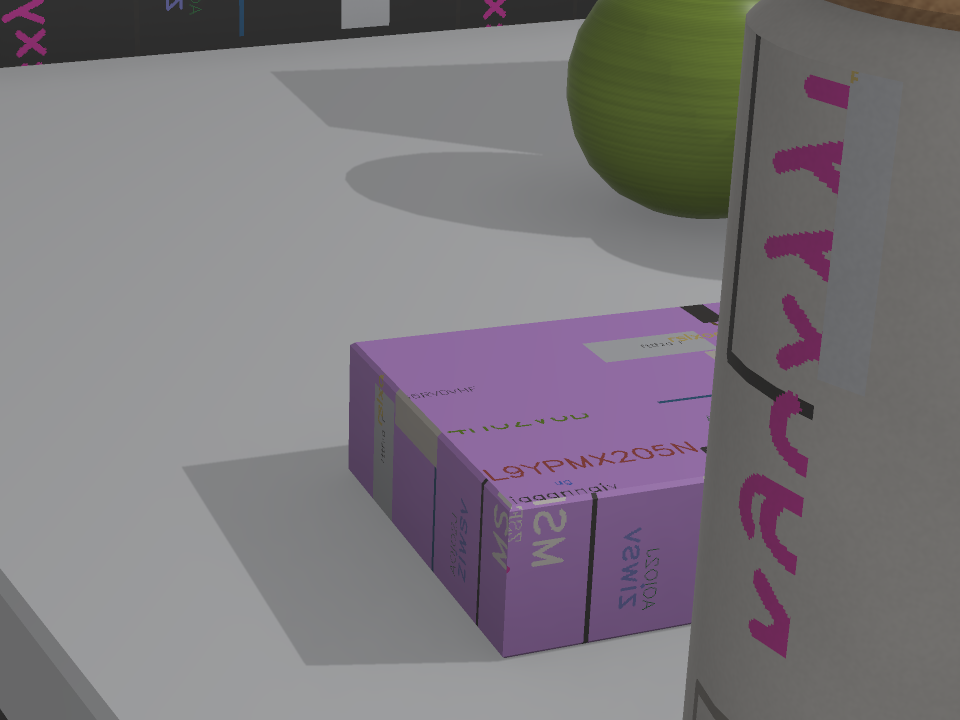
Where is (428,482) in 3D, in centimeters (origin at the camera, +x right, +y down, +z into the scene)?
(-0.9, 2.2, 33.3)

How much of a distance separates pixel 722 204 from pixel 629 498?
9.35 inches

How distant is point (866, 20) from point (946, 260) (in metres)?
0.03

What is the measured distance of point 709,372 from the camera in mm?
358

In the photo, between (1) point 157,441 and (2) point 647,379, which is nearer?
(2) point 647,379

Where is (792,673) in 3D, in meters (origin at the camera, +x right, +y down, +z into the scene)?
(0.037, 0.037, 0.218)

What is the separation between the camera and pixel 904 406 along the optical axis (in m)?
0.20

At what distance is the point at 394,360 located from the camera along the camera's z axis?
0.36 m

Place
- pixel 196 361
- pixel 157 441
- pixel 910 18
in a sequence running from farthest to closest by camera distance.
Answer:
pixel 196 361
pixel 157 441
pixel 910 18

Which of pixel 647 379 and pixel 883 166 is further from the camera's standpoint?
pixel 647 379

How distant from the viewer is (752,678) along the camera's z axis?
0.22 meters

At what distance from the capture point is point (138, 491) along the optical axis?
36.5 centimetres

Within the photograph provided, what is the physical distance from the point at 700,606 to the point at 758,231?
0.05 metres

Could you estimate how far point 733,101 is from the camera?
50.9 centimetres

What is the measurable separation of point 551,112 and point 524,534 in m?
0.39

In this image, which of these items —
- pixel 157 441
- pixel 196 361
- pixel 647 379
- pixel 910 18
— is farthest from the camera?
pixel 196 361

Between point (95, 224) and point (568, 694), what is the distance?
27.3cm

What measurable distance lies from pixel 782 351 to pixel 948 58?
3.9 cm

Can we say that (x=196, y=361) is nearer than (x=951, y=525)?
No

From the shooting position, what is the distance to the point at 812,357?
0.21 m

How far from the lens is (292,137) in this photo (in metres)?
0.62

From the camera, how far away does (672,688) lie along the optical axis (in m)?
0.30

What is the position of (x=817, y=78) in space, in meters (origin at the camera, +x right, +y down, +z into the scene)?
(0.036, -0.030, 0.197)
